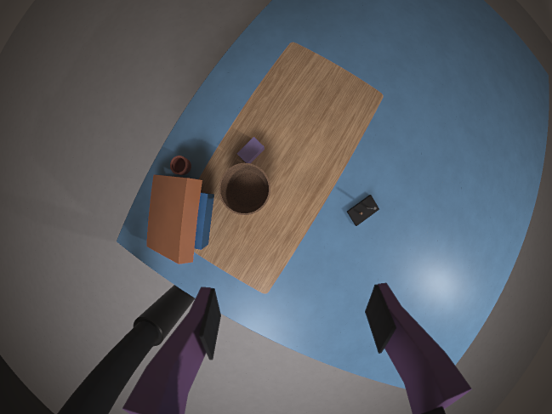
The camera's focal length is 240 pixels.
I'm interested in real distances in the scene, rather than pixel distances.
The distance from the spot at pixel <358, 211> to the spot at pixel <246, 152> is 26.9 cm.
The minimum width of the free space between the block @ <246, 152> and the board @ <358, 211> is 22.3 cm.
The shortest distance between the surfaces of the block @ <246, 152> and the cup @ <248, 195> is 0.7 cm.
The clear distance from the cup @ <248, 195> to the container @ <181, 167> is 9.1 cm.
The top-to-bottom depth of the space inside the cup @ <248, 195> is 7.1 cm.
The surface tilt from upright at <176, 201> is 58°.
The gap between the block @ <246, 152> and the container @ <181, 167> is 10.7 cm.
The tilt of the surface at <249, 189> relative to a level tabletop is 0°.
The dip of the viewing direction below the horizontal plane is 88°.
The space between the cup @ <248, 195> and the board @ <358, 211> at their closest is 17.3 cm.
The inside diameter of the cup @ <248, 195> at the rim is 8.9 cm.
